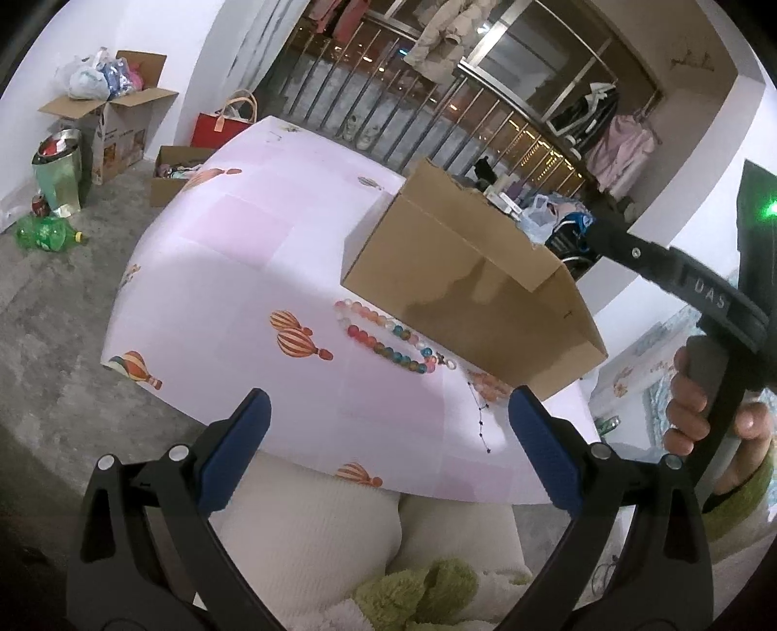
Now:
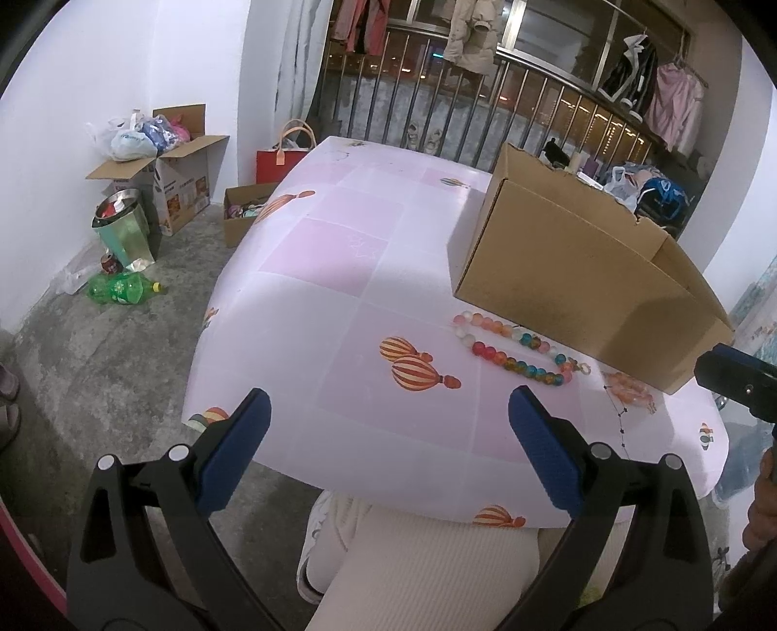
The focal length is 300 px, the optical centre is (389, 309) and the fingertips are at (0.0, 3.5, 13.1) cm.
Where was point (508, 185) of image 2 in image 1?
[400, 200]
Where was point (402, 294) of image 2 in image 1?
[296, 276]
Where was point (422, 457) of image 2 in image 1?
[294, 412]
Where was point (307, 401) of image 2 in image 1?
[205, 354]
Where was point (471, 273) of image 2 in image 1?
[357, 268]
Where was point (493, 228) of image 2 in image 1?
[382, 234]
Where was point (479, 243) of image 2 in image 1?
[367, 244]
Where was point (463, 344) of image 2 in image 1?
[340, 325]
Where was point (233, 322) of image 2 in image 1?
[153, 279]
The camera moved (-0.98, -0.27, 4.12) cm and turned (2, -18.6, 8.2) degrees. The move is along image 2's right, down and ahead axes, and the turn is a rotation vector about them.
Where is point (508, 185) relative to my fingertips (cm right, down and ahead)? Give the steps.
Match in image 1: (400, 200)
Lens distortion: too large to triangulate
Depth ≈ 17.7 cm
Right of the camera ≈ 7.9 cm
Down from the camera ≈ -8.3 cm
Offset = (right, down, depth) - fingertips = (7.9, -8.3, 17.7) - (0.0, 3.5, 13.1) = (7.9, -11.8, 4.6) cm
Between the fingers? no
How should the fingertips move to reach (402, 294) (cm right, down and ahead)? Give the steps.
Match in image 1: (296, 276)
Lens distortion: small
Corrected for the turn = (296, 276) rotated by (-2, 18.6, -8.2) degrees = (393, 294)
Disparity in x = 393 - 402 = -9 px, too small to triangulate
Depth ≈ 24.4 cm
Right of the camera = (x - centre x) * depth / focal length = (402 - 389) * 24.4 / 300 = 1.1 cm
Down from the camera = (y - centre y) * depth / focal length = (294 - 309) * 24.4 / 300 = -1.2 cm
Offset = (right, down, depth) - fingertips = (1.1, -1.2, 24.4) - (0.0, 3.5, 13.1) = (1.1, -4.7, 11.3) cm
Between the fingers? no
